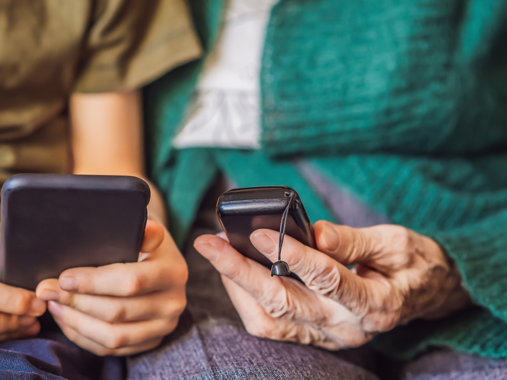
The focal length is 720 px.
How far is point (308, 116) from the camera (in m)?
0.526
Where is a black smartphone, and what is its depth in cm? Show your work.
Position in the image: (68, 224)
Edges: (2, 241), (150, 198)
Size in the image = sqrt((150 - 2)^2 + (241 - 198)^2) = 154 px
Actual size ≈ 8.0 cm
Depth = focal length * actual size / size in the image = 720 * 8.0 / 154 = 37.4 cm
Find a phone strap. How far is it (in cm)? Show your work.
Position in the image: (280, 263)
Edges: (278, 276), (288, 192)
Size in the image = sqrt((288 - 278)^2 + (276 - 192)^2) = 85 px
Actual size ≈ 4.4 cm
Depth = focal length * actual size / size in the image = 720 * 4.4 / 85 = 37.3 cm
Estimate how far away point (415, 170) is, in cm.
52.2
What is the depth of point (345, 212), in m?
0.544
